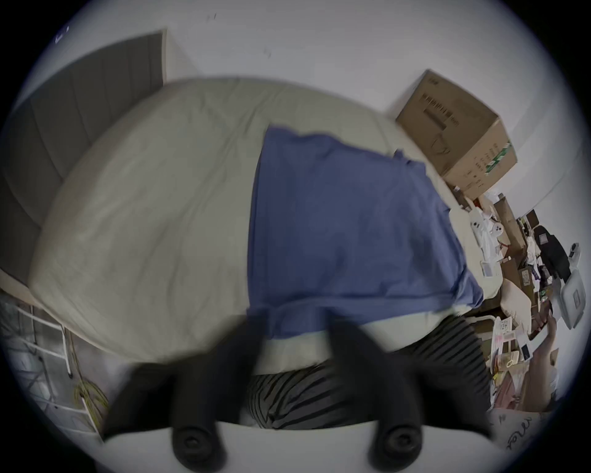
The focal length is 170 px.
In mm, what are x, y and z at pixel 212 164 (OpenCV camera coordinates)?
(-150, -131, 276)

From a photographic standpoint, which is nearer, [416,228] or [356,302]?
[356,302]

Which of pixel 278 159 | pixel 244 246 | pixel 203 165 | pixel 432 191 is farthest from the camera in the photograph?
pixel 432 191

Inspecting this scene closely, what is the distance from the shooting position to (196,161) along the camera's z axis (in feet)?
0.885

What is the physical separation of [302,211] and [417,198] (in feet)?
1.188

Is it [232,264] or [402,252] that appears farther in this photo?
[402,252]

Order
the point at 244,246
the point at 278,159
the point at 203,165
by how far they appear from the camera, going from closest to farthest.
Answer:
the point at 244,246
the point at 203,165
the point at 278,159

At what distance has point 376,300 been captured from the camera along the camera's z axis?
0.785 feet

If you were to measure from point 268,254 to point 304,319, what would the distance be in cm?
9.7

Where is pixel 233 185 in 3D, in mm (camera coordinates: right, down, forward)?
(-103, -85, 267)

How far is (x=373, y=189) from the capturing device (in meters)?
0.358

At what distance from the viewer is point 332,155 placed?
1.227 ft

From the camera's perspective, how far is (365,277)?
0.252 metres

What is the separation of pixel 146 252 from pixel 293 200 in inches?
9.42

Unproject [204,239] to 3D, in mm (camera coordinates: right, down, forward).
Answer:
(-124, 3, 217)

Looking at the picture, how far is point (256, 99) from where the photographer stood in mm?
440

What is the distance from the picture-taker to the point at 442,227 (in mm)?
405

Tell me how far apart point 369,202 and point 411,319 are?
24.2cm

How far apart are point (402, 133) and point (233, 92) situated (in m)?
0.850

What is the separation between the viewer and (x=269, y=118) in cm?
39.4

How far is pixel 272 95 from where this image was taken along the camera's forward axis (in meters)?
0.485

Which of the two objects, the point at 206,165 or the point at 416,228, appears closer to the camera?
the point at 206,165

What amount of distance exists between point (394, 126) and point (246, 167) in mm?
909
